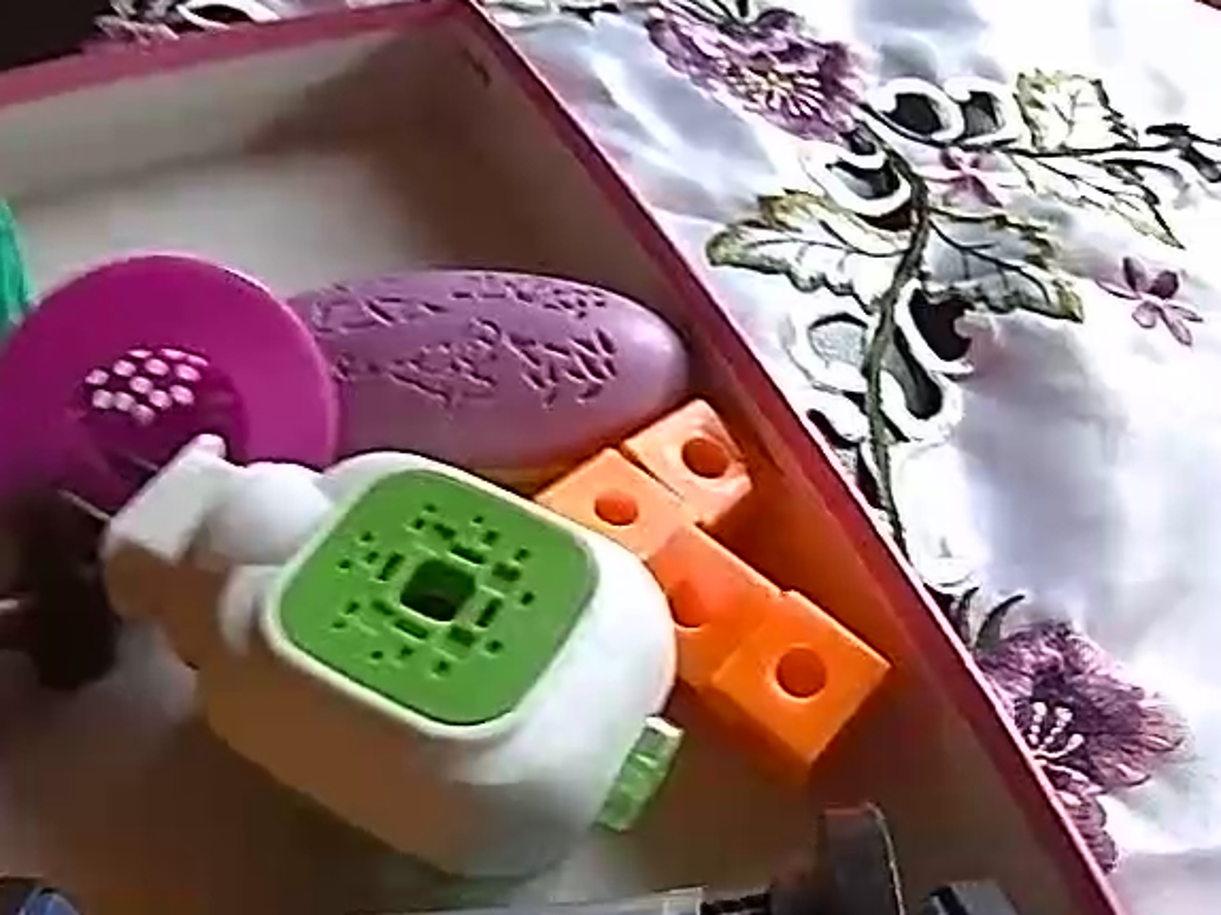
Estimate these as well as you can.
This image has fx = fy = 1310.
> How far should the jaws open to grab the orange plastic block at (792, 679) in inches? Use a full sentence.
From the image, the width of the orange plastic block at (792, 679) is estimated at 0.8 inches.
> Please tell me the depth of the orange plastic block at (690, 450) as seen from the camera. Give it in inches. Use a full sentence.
From where the picture was taken, the orange plastic block at (690, 450) is about 8.5 inches away.
